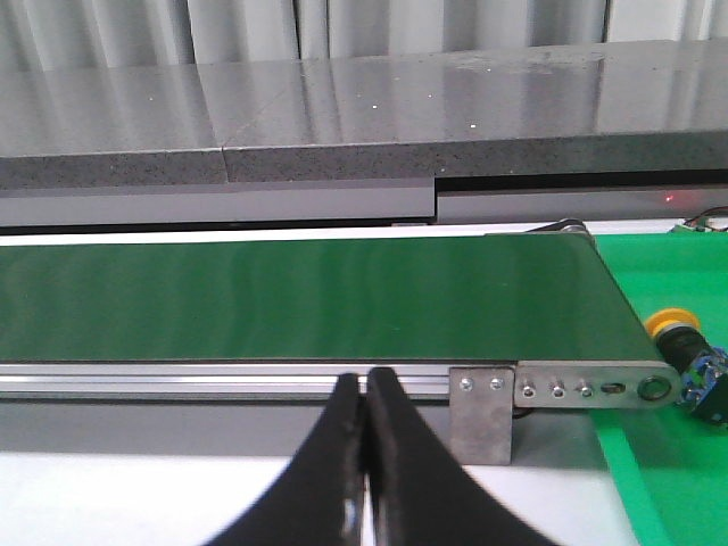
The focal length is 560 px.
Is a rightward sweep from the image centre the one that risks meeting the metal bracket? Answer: Yes
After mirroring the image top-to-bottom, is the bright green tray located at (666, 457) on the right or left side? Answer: Right
